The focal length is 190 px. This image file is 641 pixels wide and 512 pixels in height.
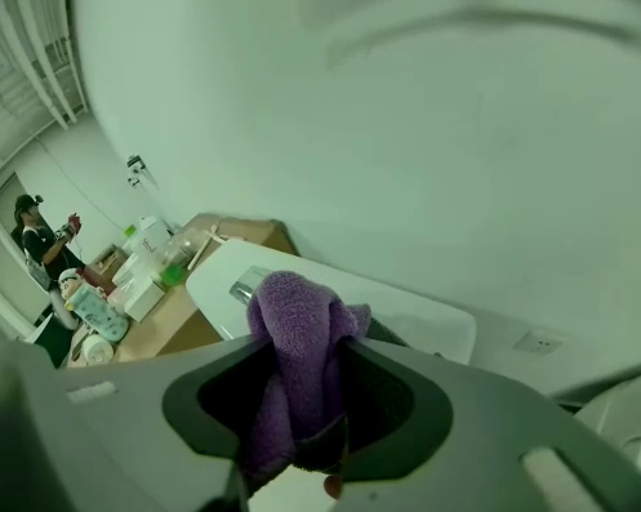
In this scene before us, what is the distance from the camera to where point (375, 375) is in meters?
0.07

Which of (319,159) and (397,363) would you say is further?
(319,159)

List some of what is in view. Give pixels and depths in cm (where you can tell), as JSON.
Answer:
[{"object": "cloth", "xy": [292, 312], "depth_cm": 8.8}, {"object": "tank", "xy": [414, 319]}]

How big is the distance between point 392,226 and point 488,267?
0.16 meters

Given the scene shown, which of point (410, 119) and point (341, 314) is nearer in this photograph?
point (341, 314)

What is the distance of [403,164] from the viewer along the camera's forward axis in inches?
8.33

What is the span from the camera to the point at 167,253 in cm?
48.6

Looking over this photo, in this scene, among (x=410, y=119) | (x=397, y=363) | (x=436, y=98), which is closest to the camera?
(x=397, y=363)

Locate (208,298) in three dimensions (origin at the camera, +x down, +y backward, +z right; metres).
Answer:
(0.059, -0.237, -0.150)

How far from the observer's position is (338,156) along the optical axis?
0.826 feet

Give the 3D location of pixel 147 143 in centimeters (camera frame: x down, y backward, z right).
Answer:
(-54.9, -67.3, -85.7)

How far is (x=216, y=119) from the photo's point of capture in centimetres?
31.4

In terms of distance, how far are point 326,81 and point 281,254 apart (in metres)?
0.22

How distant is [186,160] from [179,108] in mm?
220

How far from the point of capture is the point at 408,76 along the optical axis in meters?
0.14

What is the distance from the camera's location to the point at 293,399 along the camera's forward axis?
8.1 centimetres

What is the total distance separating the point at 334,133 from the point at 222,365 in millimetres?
266

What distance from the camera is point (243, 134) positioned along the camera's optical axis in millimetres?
313
